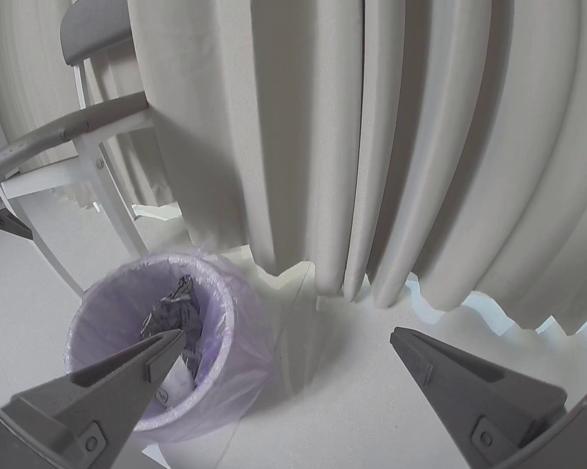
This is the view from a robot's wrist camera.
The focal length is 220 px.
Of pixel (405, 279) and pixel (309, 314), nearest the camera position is pixel (405, 279).
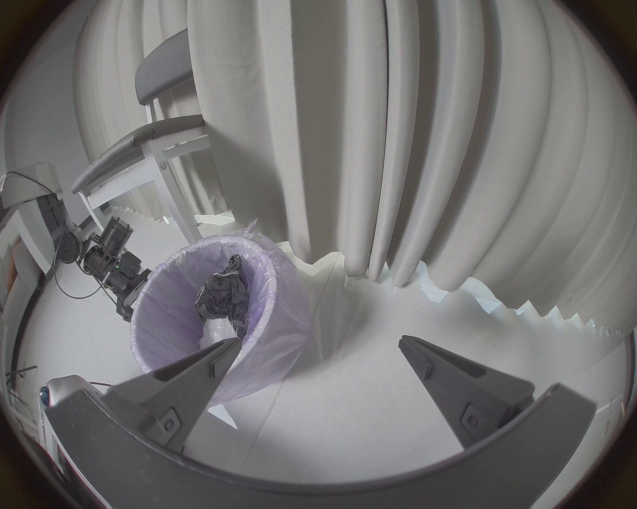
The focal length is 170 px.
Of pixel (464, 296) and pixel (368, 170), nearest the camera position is pixel (368, 170).
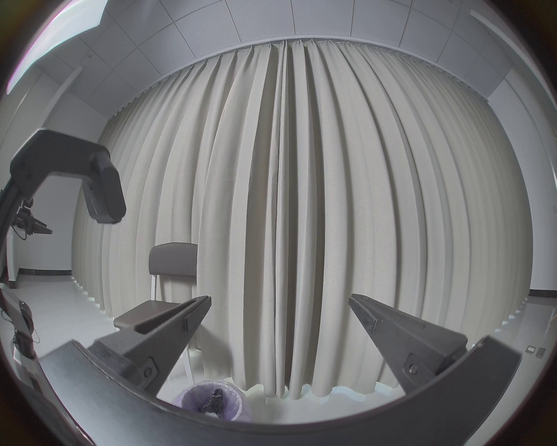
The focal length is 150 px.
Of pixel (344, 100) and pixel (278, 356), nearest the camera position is pixel (278, 356).
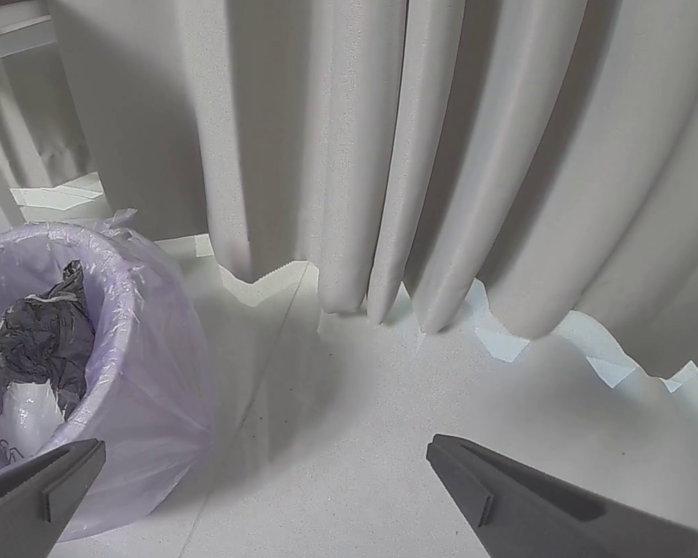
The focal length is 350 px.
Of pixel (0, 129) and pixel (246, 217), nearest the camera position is pixel (246, 217).
